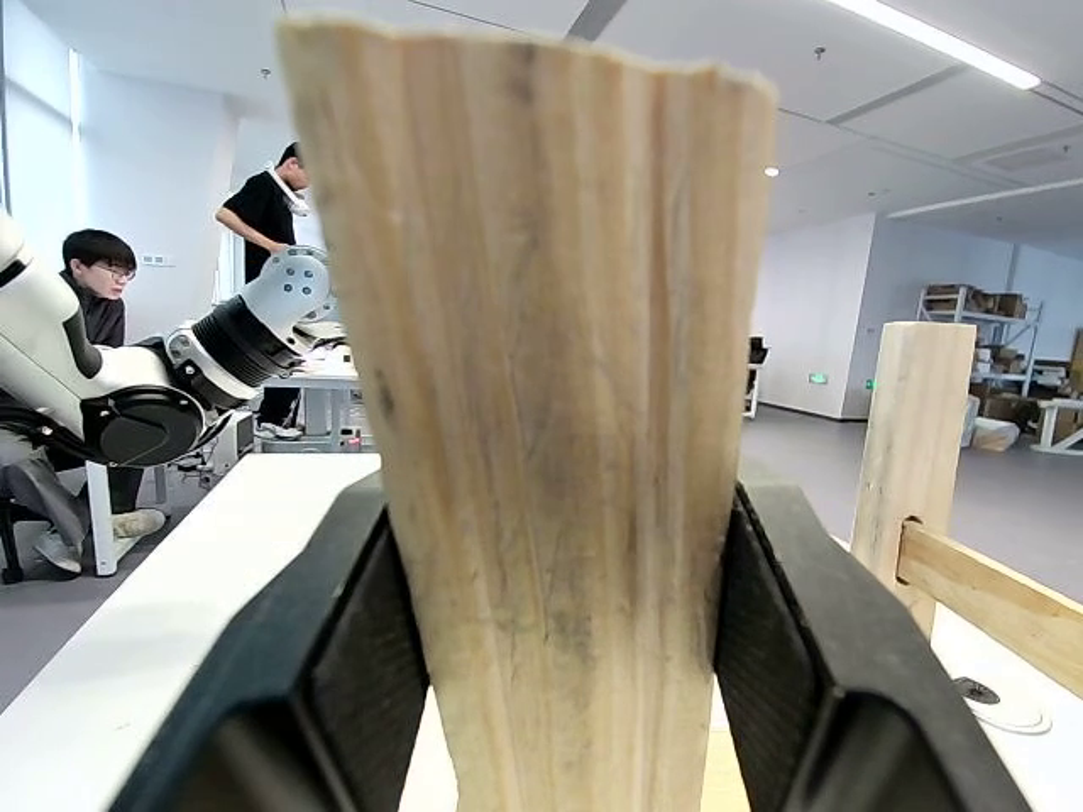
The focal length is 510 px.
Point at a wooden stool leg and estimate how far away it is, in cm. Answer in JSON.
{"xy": [542, 425], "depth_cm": 6.1}
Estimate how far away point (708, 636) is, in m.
0.07
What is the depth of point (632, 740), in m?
0.08
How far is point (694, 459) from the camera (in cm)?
6.4
